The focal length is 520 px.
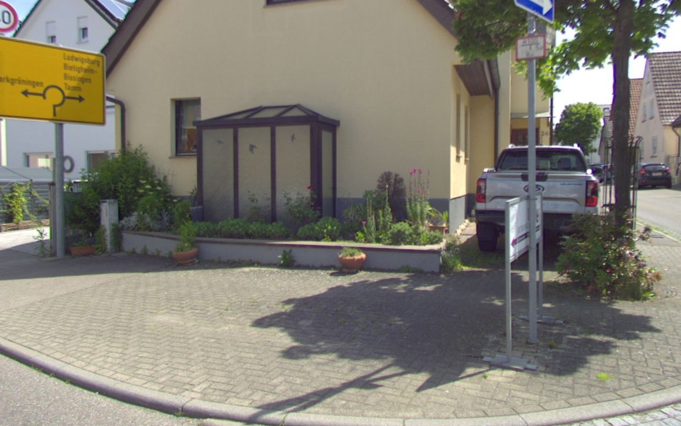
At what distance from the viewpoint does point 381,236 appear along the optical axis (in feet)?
27.3

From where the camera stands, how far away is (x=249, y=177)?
36.8 feet

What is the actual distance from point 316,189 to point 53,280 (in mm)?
4974

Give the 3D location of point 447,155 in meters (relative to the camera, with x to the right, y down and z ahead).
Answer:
(2.02, -1.06, 9.84)

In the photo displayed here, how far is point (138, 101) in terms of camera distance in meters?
11.9

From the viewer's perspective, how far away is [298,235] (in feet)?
29.5

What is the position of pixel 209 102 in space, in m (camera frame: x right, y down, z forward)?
(-2.89, -2.35, 11.34)

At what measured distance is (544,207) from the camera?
16.6ft

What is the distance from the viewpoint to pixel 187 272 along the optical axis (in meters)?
8.38

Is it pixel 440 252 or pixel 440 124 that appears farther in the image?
pixel 440 124

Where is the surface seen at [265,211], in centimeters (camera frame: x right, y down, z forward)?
(-145, -4, 1004)

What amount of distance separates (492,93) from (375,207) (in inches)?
257

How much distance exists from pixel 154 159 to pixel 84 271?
370 centimetres

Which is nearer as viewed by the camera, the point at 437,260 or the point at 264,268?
the point at 437,260

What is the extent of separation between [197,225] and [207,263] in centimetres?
114

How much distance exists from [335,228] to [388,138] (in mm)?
2471

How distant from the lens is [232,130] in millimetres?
11136

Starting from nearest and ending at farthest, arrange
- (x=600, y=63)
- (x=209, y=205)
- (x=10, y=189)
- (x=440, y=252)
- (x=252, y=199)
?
(x=440, y=252)
(x=600, y=63)
(x=252, y=199)
(x=209, y=205)
(x=10, y=189)

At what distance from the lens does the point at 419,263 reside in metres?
7.43

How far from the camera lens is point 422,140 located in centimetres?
1001

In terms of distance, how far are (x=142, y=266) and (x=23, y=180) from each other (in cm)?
978

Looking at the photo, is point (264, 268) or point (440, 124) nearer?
point (264, 268)

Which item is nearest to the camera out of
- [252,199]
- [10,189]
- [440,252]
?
[440,252]
